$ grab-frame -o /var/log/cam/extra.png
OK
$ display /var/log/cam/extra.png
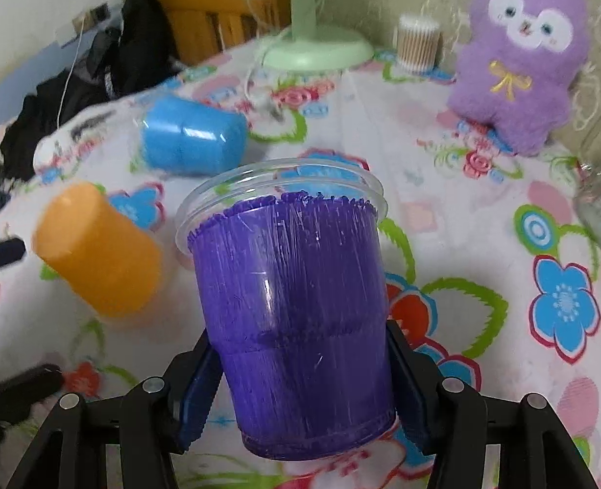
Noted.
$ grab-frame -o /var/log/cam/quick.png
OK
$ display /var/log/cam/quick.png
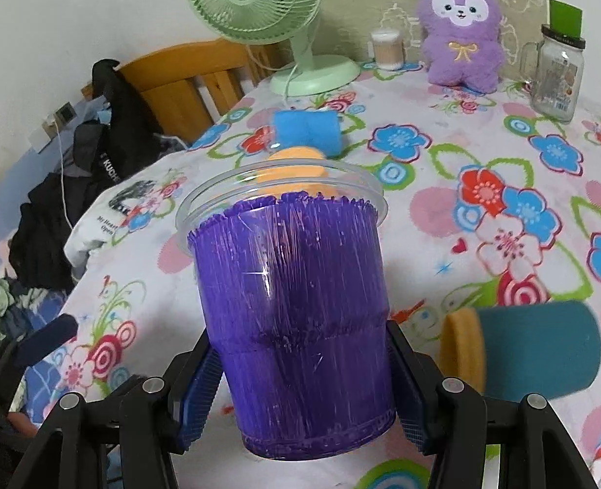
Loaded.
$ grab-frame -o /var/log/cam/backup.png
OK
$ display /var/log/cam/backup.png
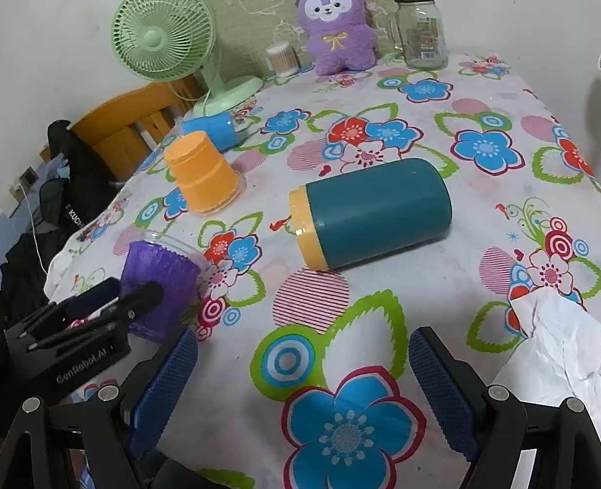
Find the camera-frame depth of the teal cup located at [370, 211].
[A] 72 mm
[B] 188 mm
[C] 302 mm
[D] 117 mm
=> [B]
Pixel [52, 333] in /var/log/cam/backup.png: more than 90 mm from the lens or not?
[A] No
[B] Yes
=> [B]
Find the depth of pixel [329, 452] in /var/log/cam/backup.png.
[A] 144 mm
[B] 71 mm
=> [A]
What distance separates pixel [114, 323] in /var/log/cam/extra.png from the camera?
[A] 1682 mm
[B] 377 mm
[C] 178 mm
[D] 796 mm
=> [C]
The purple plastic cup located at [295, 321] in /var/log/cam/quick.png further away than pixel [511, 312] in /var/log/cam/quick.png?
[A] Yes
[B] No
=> [B]
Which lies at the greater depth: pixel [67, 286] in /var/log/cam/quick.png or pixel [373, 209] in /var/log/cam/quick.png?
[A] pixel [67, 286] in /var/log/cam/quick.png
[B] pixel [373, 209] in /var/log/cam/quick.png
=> [A]
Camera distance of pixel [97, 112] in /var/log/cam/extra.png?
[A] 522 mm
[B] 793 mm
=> [A]
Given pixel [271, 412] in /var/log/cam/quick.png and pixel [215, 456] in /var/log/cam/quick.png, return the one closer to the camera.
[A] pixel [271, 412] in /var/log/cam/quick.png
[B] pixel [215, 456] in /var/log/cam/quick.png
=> [A]
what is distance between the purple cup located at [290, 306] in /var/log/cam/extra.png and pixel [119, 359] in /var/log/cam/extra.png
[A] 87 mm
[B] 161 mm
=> [B]
